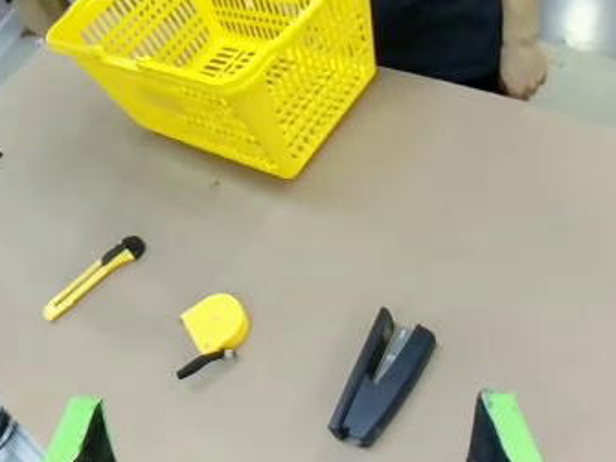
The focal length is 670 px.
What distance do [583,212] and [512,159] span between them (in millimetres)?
101

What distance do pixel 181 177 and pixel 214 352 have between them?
27.0 cm

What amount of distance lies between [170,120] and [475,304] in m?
0.410

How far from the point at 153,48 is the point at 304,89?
0.304 metres

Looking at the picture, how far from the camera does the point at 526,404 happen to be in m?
0.522

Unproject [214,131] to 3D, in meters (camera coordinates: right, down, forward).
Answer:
(-0.103, -0.109, 0.719)

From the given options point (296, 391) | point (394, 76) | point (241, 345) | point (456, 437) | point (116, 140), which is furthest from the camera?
point (116, 140)

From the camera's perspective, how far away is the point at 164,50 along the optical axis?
2.900 feet

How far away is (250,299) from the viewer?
0.672m

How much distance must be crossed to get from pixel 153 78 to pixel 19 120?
0.483m

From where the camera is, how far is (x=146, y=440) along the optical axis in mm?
611

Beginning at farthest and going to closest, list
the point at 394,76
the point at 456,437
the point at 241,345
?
1. the point at 394,76
2. the point at 241,345
3. the point at 456,437

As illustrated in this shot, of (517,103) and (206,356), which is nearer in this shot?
(206,356)

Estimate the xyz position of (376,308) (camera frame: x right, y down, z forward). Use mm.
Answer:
(64, 73, 621)

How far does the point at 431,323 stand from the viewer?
1.952 feet

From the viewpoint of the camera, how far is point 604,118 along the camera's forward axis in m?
1.818

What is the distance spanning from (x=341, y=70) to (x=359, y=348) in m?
0.307

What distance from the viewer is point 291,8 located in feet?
2.662

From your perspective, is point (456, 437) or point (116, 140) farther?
point (116, 140)

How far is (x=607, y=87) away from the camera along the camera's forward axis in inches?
73.92

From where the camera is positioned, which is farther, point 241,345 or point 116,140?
point 116,140

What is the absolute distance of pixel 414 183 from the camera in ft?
2.269

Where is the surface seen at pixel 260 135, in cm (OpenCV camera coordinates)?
(-4.8, -9.5, 65.9)
